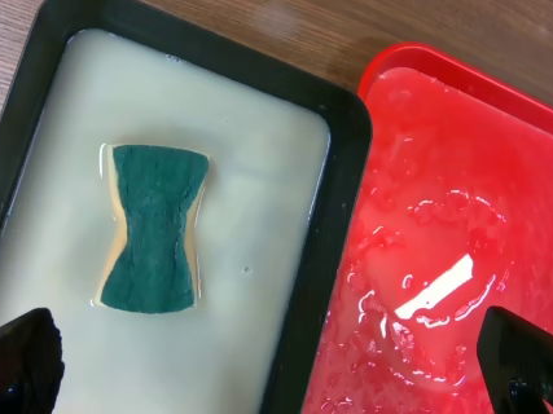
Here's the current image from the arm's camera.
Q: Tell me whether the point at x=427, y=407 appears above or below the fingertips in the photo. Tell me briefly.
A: In the photo, the point at x=427, y=407 is below the fingertips.
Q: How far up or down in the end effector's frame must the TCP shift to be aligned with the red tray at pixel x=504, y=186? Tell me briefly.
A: Shift 0.079 m down.
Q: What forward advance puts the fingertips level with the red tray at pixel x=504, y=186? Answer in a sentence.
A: Only counting the approach direction, the red tray at pixel x=504, y=186 is forward of the fingertip plane by 0.229 m.
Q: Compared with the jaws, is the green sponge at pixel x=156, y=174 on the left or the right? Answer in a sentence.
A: With respect to the fingers, the green sponge at pixel x=156, y=174 is located on the left.
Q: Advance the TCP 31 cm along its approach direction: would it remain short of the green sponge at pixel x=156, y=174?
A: no
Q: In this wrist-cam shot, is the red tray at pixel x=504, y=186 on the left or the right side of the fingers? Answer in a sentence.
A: The red tray at pixel x=504, y=186 is positioned to the gripper's right.
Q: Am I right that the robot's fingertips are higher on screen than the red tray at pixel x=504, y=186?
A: No.
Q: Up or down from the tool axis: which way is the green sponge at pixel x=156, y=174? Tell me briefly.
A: Shift down.
